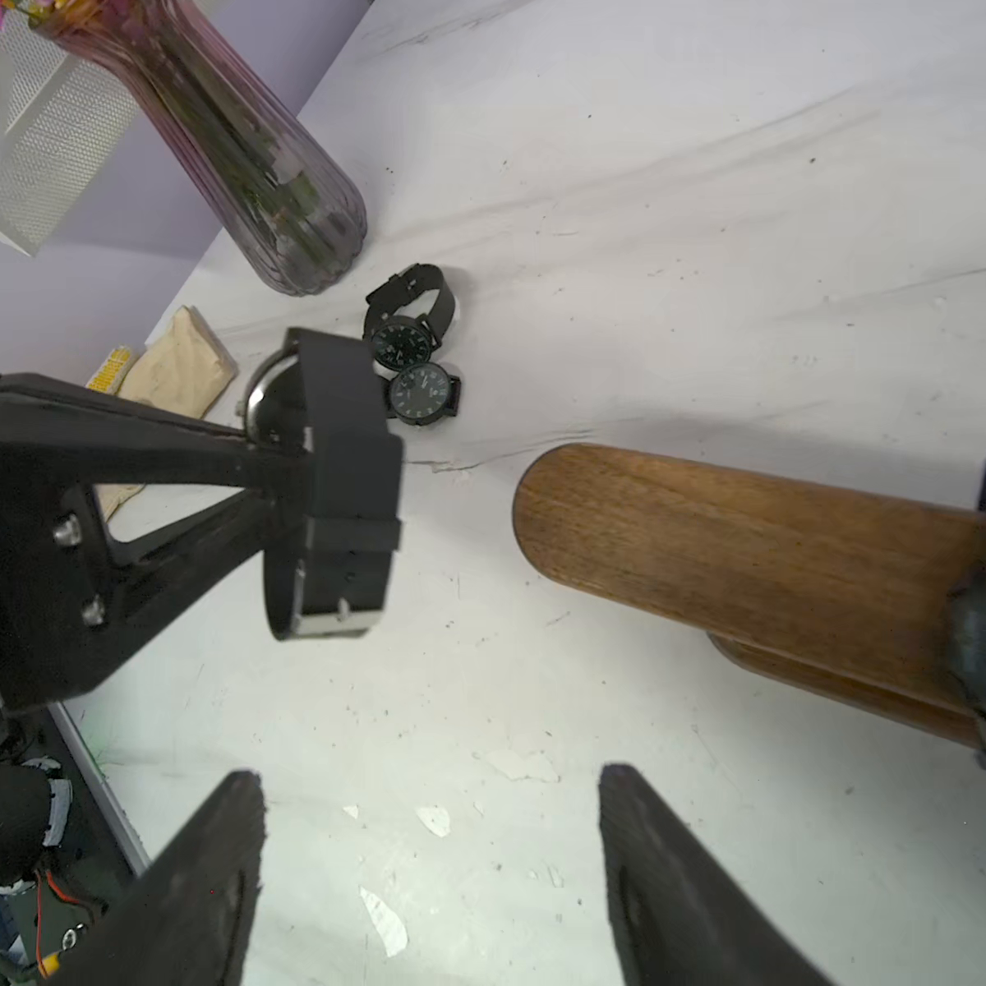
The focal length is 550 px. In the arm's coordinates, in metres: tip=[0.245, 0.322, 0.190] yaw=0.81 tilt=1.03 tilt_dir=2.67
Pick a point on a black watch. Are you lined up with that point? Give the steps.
Black watch: pixel (403, 337)
Going straight down, the gripper lands at: (607, 805)
Gap right in the picture: about -0.084 m
Gap up in the picture: about 0.243 m
Picture right, in the arm's axes = (cos(yaw), sin(yaw)) = (cos(0.81), sin(0.81)) = (0.689, 0.724)
Picture up, in the arm's axes = (-sin(yaw), cos(yaw)) = (-0.724, 0.689)
Move = gap right * picture right + gap up * picture up = -0.084 * (0.689, 0.724) + 0.243 * (-0.724, 0.689) = (-0.234, 0.107) m
Target = tip + move = (0.245, 0.322) + (-0.234, 0.107) = (0.011, 0.429) m
Length of the move = sqrt((-0.234)^2 + 0.107^2) = 0.257 m
Lined up (within 0.02 m)? 0.257 >= 0.02, so no
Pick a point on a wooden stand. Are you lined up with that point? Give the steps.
Wooden stand: pixel (814, 573)
Going straight down, the gripper lands at: (607, 805)
Gap right in the picture: about 0.081 m
Gap up in the picture: about 0.054 m
Picture right, in the arm's axes = (cos(yaw), sin(yaw)) = (cos(0.81), sin(0.81)) = (0.689, 0.724)
Picture up, in the arm's axes = (-sin(yaw), cos(yaw)) = (-0.724, 0.689)
Move = gap right * picture right + gap up * picture up = 0.081 * (0.689, 0.724) + 0.054 * (-0.724, 0.689) = (0.017, 0.096) m
Target = tip + move = (0.245, 0.322) + (0.017, 0.096) = (0.262, 0.418) m
Length of the move = sqrt(0.017^2 + 0.096^2) = 0.097 m
Lined up (within 0.02 m)? 0.097 >= 0.02, so no
